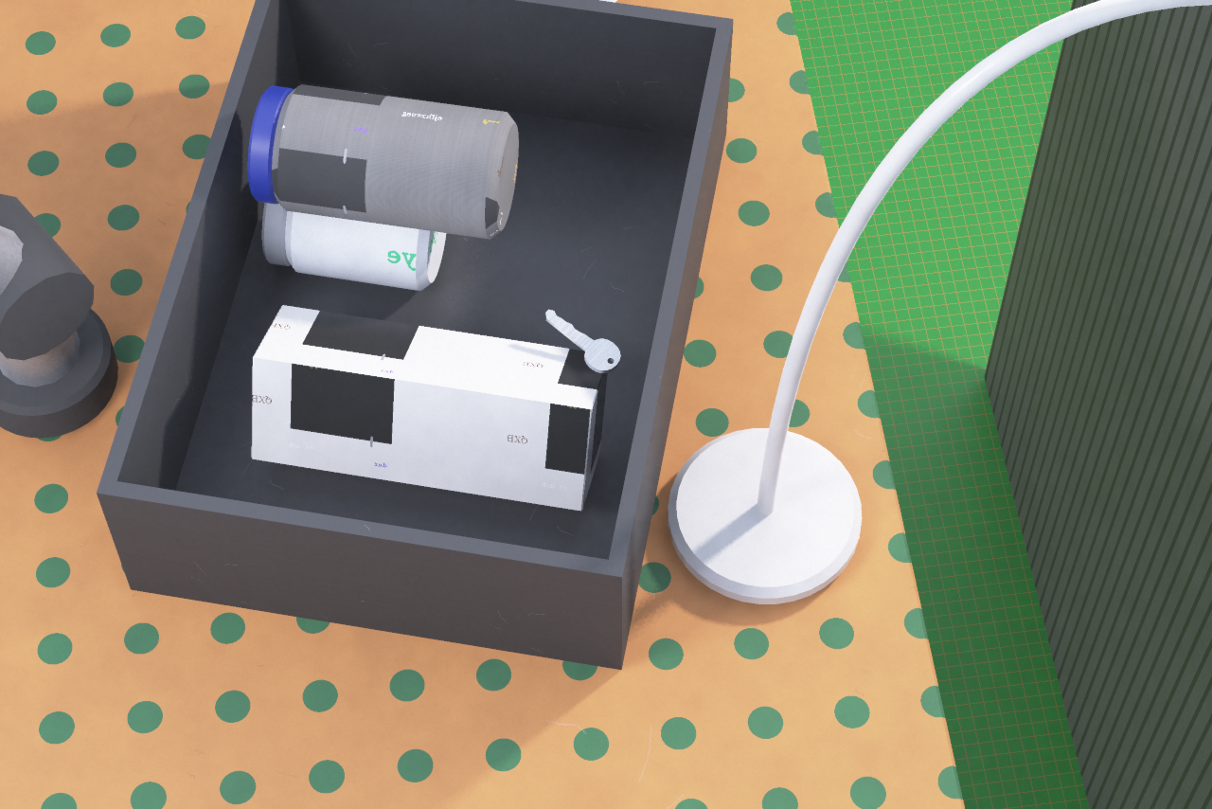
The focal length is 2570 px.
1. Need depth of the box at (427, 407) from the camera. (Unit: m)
Roughly 1.52 meters
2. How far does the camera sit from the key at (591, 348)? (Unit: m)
Roughly 1.54 meters
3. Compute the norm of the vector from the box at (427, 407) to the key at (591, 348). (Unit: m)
Roughly 0.10 meters
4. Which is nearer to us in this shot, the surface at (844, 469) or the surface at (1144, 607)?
The surface at (844, 469)
